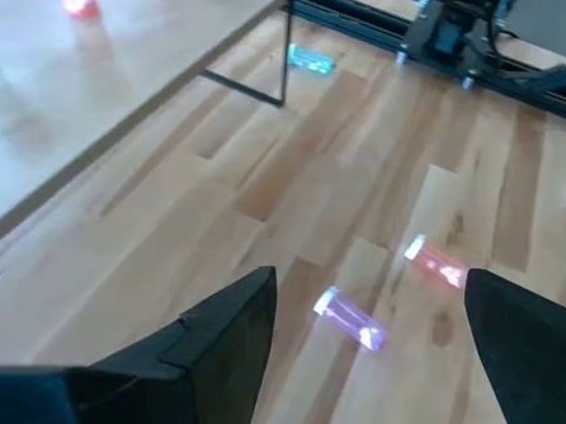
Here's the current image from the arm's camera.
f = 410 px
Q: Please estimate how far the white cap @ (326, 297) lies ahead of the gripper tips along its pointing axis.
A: about 0.211 m
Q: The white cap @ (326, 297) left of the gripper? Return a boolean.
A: true
